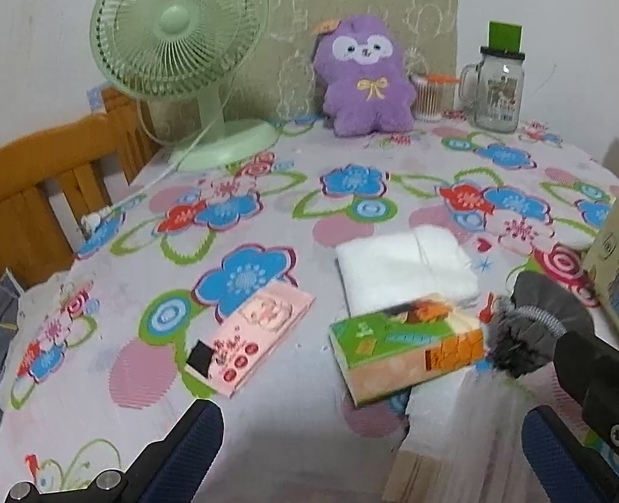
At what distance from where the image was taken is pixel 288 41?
553 millimetres

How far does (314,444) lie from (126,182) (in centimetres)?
66.0

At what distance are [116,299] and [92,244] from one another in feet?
0.419

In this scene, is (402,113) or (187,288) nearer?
(187,288)

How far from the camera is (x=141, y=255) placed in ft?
1.093

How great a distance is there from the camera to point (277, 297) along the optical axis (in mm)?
249

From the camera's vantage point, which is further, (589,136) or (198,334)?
(589,136)

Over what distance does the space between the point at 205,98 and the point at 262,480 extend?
0.485 m

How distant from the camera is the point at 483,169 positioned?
1.302ft

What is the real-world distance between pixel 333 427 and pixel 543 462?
0.393ft

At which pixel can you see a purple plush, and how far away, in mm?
(363, 78), 481 mm

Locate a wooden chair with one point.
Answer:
(10, 211)

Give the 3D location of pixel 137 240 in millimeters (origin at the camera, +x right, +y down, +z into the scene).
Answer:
(-182, -16, 357)

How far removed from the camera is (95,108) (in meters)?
0.565

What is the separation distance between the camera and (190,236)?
34.3cm

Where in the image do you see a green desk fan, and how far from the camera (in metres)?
[182,39], 0.345 metres

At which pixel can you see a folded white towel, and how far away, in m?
(406,268), 0.235 m

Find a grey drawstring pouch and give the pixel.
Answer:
(536, 327)

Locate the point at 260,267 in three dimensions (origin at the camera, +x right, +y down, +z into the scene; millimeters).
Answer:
(-39, 12, 290)

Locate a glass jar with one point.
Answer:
(498, 87)

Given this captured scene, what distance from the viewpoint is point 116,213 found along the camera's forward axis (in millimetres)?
421

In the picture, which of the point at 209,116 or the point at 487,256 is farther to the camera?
the point at 209,116

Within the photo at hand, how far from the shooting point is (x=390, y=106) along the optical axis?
0.491 m
